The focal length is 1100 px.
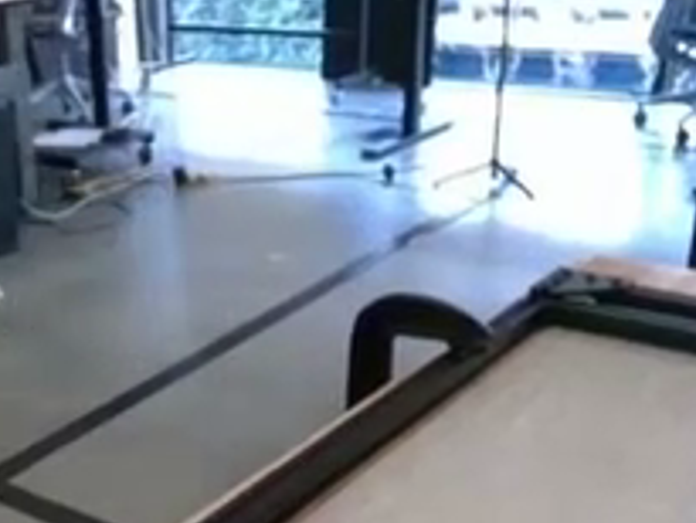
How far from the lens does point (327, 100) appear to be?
489.6cm

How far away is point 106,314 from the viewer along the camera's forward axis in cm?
290.7

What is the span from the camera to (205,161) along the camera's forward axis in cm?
423.2

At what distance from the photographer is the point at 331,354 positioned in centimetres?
265.3

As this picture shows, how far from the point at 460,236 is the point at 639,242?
0.513m

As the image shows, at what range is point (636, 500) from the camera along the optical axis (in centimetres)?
63.9

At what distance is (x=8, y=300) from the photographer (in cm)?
302.4

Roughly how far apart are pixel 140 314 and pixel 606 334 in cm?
215.9

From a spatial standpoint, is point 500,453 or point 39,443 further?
point 39,443

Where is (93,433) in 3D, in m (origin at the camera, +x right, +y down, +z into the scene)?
(-0.532, 0.356, 2.231)

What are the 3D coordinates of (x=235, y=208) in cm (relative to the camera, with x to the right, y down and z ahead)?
(-40.0, -17.7, 385.6)

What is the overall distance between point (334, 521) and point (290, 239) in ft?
9.601

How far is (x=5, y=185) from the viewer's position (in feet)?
11.005

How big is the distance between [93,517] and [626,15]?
3083 millimetres

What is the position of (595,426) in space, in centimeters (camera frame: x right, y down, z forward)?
(15.4, 10.7, 72.8)

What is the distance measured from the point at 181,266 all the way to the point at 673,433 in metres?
2.651

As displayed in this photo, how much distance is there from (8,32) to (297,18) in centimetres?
143.0

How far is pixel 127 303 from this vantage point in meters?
2.991

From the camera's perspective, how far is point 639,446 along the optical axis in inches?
27.71
